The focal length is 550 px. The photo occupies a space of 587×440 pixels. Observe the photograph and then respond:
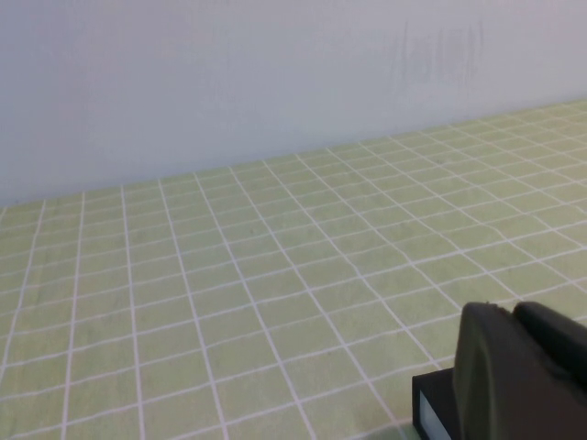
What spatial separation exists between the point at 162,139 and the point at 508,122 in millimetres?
506

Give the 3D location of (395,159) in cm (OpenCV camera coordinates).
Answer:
(14.5, -9.4, 75.8)

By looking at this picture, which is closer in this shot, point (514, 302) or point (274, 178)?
point (514, 302)

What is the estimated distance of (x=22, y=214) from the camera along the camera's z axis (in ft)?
2.40

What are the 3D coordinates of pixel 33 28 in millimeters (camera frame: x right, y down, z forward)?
(-306, -238, 667)

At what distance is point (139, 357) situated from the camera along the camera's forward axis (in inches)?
16.97

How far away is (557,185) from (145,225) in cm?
46.6

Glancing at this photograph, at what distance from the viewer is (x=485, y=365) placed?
0.09m

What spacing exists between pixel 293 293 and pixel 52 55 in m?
0.45

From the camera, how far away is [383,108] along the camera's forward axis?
2.724 ft

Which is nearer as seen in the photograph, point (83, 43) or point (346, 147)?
point (83, 43)

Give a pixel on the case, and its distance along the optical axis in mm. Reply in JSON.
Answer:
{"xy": [429, 411], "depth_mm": 294}

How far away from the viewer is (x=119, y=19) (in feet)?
2.25

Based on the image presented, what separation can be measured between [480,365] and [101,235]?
1.982 ft

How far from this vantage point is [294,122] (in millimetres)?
807

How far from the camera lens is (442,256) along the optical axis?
1.680 feet

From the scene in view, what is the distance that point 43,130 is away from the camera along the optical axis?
0.73 meters

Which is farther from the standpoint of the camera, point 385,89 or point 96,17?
point 385,89
